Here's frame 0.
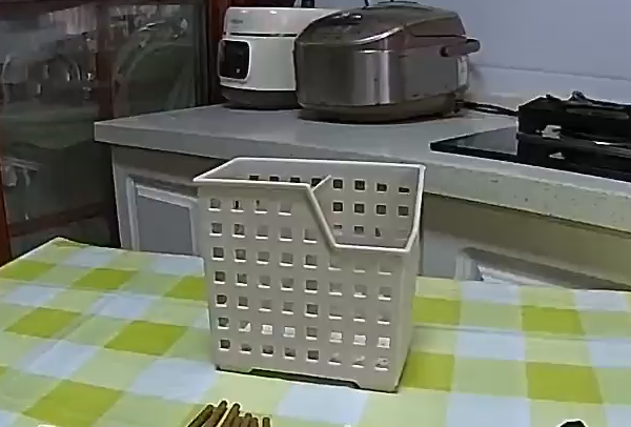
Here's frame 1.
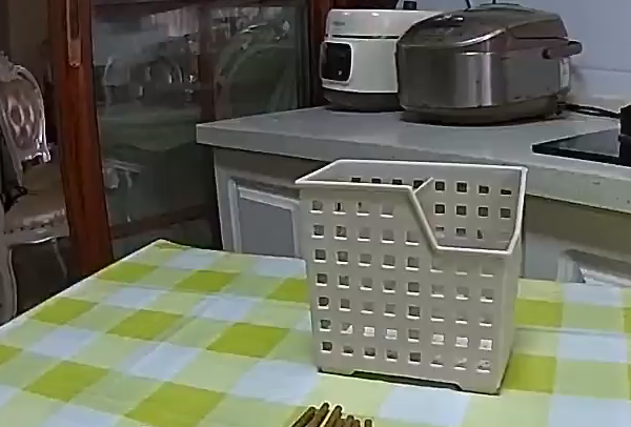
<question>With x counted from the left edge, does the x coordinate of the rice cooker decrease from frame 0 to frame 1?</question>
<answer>no</answer>
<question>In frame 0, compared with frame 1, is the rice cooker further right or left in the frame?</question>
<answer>left</answer>
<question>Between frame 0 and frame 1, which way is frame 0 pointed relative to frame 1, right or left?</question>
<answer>right</answer>
